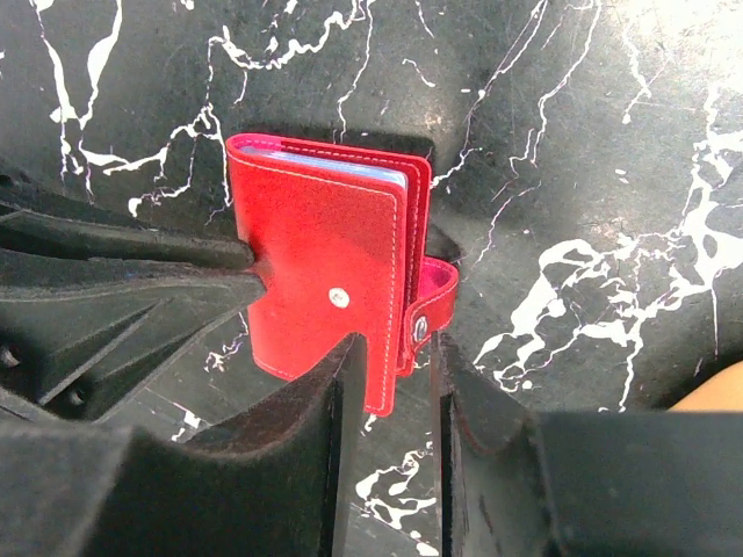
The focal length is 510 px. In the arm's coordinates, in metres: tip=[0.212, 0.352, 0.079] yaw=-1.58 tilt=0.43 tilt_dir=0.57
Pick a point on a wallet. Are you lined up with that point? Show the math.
Wallet: pixel (332, 200)
Where the gripper would land: (434, 259)
Gap right in the image ≈ -0.032 m
Gap up in the image ≈ 0.029 m
Image right, in the arm's axes = (cos(yaw), sin(yaw)) = (cos(-1.58), sin(-1.58)) = (-0.009, -1.000)
Image up, in the arm's axes = (-sin(yaw), cos(yaw)) = (1.000, -0.009)
Move = gap right · image right + gap up · image up = -0.032 · (-0.009, -1.000) + 0.029 · (1.000, -0.009) = (0.029, 0.032) m
Goal = tip + move = (0.212, 0.352) + (0.029, 0.032) = (0.241, 0.384) m
Length of the move = √(0.029² + 0.032²) = 0.043 m
Lined up (within 0.02 m)? 0.043 ≥ 0.02, so no
